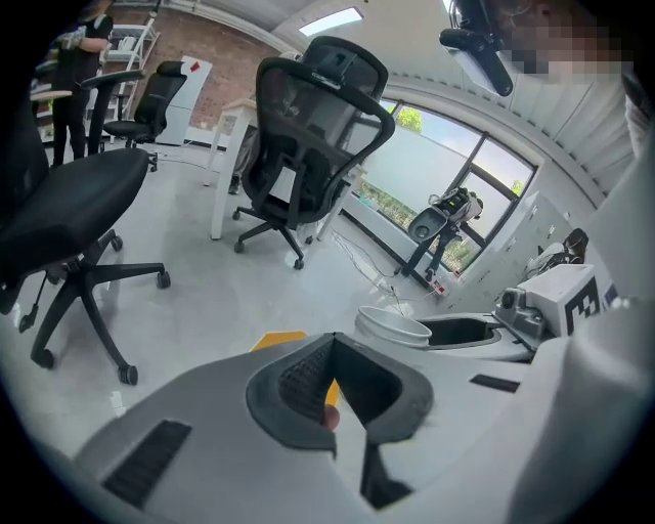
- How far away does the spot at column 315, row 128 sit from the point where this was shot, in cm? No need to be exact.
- 44 centimeters
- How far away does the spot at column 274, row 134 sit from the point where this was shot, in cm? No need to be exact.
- 49 centimeters
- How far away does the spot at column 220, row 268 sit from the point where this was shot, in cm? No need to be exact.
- 68 centimeters
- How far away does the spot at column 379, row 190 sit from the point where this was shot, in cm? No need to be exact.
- 266 centimeters
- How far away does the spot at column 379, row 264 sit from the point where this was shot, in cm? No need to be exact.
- 180 centimeters
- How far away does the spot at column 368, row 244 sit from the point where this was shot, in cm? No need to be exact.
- 223 centimeters
